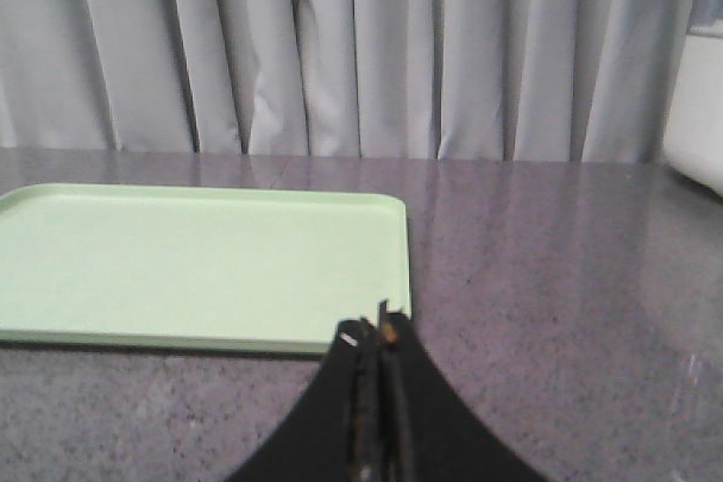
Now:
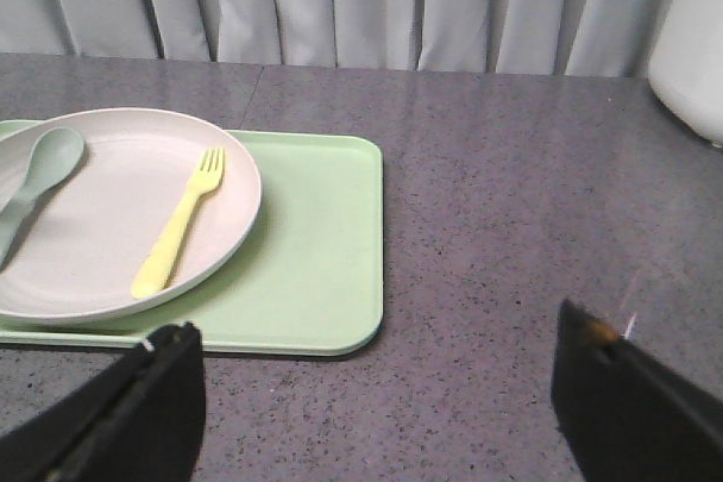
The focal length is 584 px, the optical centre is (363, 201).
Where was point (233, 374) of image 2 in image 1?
[255, 372]
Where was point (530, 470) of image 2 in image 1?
[589, 457]
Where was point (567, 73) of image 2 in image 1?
[584, 159]
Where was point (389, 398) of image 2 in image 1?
hidden
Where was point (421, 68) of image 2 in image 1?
[442, 156]
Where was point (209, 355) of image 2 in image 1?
[230, 356]
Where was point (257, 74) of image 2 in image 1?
[285, 161]
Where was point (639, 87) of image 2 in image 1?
[656, 169]
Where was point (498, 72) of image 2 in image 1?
[516, 159]
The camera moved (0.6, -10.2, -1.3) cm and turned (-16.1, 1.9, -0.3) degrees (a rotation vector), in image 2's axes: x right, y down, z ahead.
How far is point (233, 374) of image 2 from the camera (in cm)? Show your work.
Same point in image 1: (255, 372)
Lens distortion: small
Without the rotation = (255, 372) rotated by (16.1, -1.9, 0.3) degrees = (239, 203)
Shift in y = 203 - 374 = -171 px
Pixels from centre = 203 - 201 = 2 px
Depth = (focal length · move down - pixels from centre · move ahead) / shift = (584 · (-10.2) - 2 · (-1.3)) / (-171) = (-5956.8 - (-2.6)) / (-171) = -5954.2 / (-171) = 34.8 cm
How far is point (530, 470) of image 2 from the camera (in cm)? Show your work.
Same point in image 1: (589, 457)
Lens distortion: small
Without the rotation = (589, 457) rotated by (16.1, -1.9, 0.3) degrees = (550, 278)
Shift in y = 278 - 470 = -192 px
Pixels from centre = 278 - 201 = 77 px
Depth = (focal length · move down - pixels from centre · move ahead) / shift = (584 · (-10.2) - 77 · (-1.3)) / (-192) = (-5956.8 - (-100.1)) / (-192) = -5856.7 / (-192) = 30.5 cm
